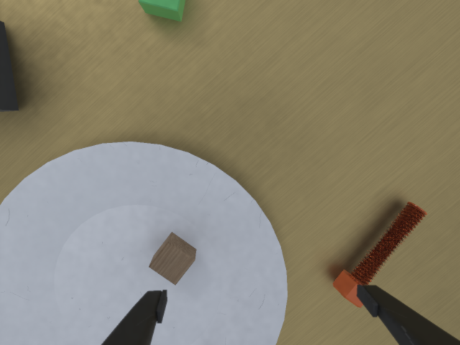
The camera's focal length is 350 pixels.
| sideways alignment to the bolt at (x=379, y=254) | 101 millimetres right. |
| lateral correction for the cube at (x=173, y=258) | Left. |
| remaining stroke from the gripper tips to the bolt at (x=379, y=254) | 115 millimetres. |
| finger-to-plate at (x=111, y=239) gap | 162 millimetres. |
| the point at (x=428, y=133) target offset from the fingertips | 141 millimetres right / 53 millimetres up / 135 millimetres forward. |
